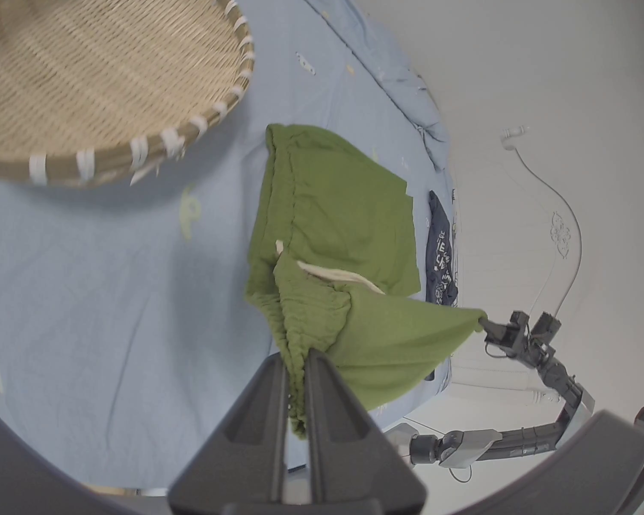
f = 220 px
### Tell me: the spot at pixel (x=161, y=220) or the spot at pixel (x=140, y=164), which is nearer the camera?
spot at pixel (x=140, y=164)

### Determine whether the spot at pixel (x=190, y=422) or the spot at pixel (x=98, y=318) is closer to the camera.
spot at pixel (x=98, y=318)

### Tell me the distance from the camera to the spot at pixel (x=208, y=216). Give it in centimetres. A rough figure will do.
19

